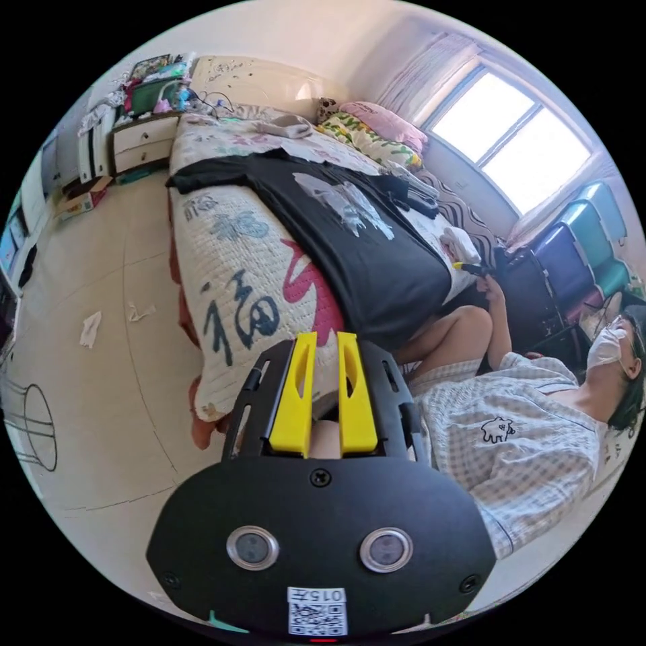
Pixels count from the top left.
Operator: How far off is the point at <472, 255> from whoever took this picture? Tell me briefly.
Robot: Along the camera's viewing axis, the point at <472, 255> is 637 millimeters out.
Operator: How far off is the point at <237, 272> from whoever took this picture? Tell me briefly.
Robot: Along the camera's viewing axis, the point at <237, 272> is 215 millimeters out.
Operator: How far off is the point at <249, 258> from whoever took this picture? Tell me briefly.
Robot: Along the camera's viewing axis, the point at <249, 258> is 226 millimeters out.
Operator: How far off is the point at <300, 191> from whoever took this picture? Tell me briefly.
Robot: Along the camera's viewing axis, the point at <300, 191> is 379 millimeters out.
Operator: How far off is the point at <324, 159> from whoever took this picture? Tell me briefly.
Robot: Along the camera's viewing axis, the point at <324, 159> is 598 millimeters out.
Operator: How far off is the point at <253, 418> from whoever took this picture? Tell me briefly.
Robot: Along the camera's viewing axis, the point at <253, 418> is 67 millimeters out.
